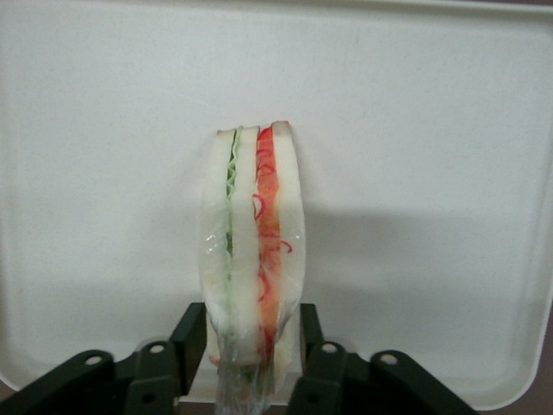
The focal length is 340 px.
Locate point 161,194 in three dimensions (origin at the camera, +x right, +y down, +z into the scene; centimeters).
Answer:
(-7.6, -1.2, 21.7)

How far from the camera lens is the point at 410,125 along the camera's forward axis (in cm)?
21.1

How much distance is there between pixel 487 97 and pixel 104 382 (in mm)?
247

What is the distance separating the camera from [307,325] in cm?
13.4

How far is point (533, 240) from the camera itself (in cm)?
22.7

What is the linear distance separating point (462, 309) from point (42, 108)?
12.09 inches

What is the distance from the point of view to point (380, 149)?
0.214m

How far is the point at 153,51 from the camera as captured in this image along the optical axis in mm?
201

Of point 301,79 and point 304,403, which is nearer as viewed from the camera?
point 304,403

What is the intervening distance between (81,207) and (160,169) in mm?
58

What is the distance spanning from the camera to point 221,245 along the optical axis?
0.490 feet

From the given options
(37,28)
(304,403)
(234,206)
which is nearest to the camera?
(304,403)

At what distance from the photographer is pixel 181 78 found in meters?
0.204

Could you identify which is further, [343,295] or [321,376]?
[343,295]

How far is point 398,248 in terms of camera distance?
0.226 meters

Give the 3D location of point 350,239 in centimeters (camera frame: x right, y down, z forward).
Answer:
(4.8, 1.9, 22.4)

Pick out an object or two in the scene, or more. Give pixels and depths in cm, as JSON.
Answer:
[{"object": "sandwich", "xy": [252, 258], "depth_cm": 14.8}]

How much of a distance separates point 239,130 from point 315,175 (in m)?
0.056
